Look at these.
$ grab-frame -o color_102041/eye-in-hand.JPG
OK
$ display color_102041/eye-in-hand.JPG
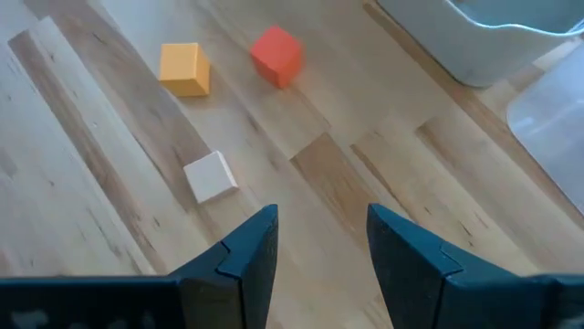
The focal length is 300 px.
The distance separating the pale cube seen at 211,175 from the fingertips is 13.5 centimetres.
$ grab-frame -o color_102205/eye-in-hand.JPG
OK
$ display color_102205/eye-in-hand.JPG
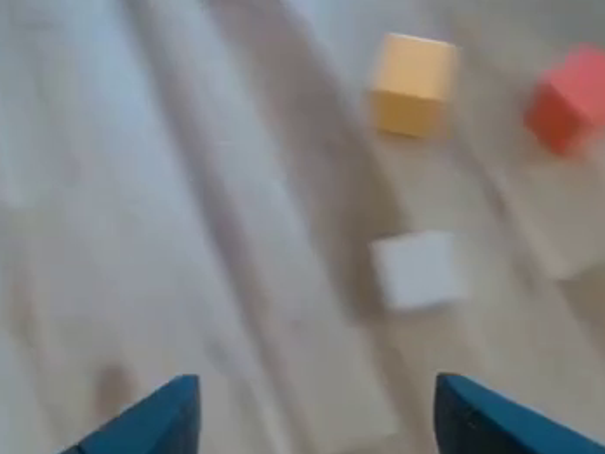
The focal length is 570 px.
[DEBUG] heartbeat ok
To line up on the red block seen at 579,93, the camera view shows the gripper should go up.
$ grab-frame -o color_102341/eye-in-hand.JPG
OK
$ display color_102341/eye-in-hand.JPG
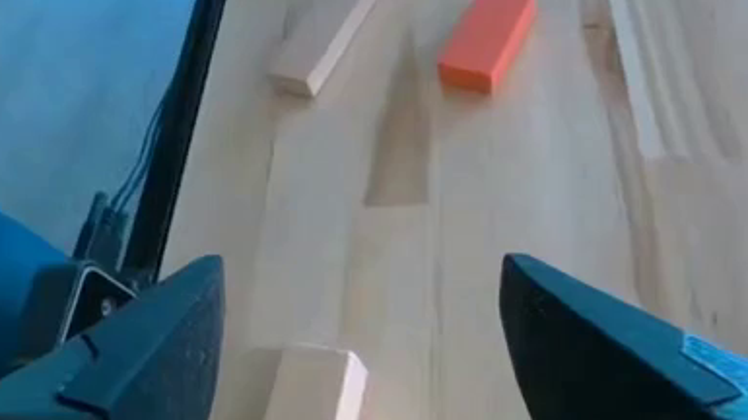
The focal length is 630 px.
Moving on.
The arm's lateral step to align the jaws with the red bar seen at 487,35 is 7.9 centimetres to the right.
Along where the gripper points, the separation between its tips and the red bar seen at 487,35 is 23.0 centimetres.
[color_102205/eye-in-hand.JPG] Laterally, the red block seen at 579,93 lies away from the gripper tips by 11.8 centimetres to the right.
